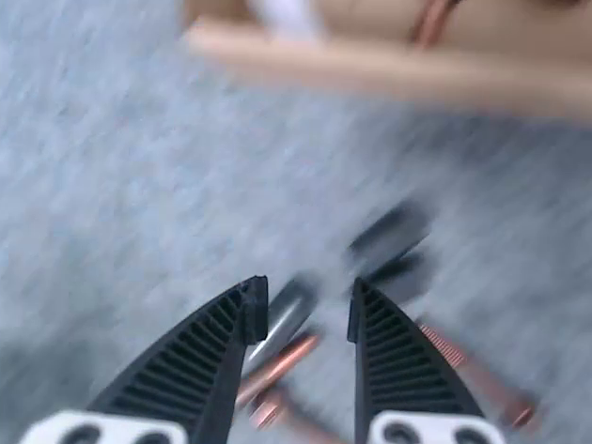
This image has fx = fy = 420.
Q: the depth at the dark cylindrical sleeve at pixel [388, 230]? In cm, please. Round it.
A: 18
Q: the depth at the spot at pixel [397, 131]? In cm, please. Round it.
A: 19
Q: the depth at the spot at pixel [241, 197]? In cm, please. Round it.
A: 20
